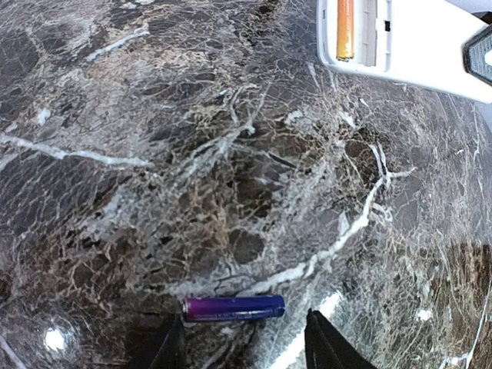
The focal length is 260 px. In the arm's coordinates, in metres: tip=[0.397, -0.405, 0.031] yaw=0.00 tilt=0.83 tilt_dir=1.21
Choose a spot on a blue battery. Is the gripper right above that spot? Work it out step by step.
Blue battery: at (233, 308)
Going straight down, the gripper lands at: (239, 322)
Offset right in the picture ≈ -0.003 m
Offset up in the picture ≈ 0.006 m
Picture right, in the arm's axes = (cos(yaw), sin(yaw)) = (cos(0.00), sin(0.00)) = (1.000, 0.000)
Picture up, in the arm's axes = (-sin(yaw), cos(yaw)) = (0.000, 1.000)
Move = offset right · picture right + offset up · picture up = -0.003 · (1.000, 0.000) + 0.006 · (0.000, 1.000) = (-0.003, 0.006) m
New position = tip + move = (0.397, -0.405) + (-0.003, 0.006) = (0.394, -0.399) m
Distance to move = √((-0.003)² + 0.006²) = 0.007 m
Lined up (within 0.02 m)? 0.007 < 0.02, so yes
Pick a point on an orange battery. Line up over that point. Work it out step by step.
Orange battery: at (345, 29)
Going straight down, the gripper lands at: (239, 322)
Offset right in the picture ≈ 0.033 m
Offset up in the picture ≈ 0.120 m
Picture right, in the arm's axes = (cos(yaw), sin(yaw)) = (cos(0.00), sin(0.00)) = (1.000, 0.000)
Picture up, in the arm's axes = (-sin(yaw), cos(yaw)) = (0.000, 1.000)
Move = offset right · picture right + offset up · picture up = 0.033 · (1.000, 0.000) + 0.120 · (0.000, 1.000) = (0.033, 0.120) m
New position = tip + move = (0.397, -0.405) + (0.033, 0.120) = (0.430, -0.285) m
Distance to move = √(0.033² + 0.120²) = 0.124 m
Lined up before moving (within 0.02 m)? 0.124 ≥ 0.02, so no
